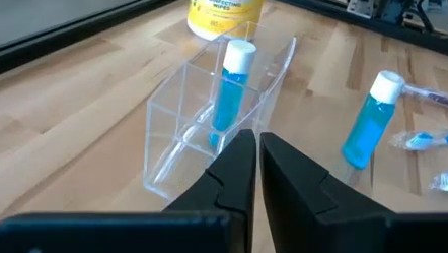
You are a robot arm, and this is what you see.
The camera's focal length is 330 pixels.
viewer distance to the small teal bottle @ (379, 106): 27.5 cm.
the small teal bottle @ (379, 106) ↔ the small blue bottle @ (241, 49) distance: 12.9 cm.
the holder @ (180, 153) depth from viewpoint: 27.6 cm.
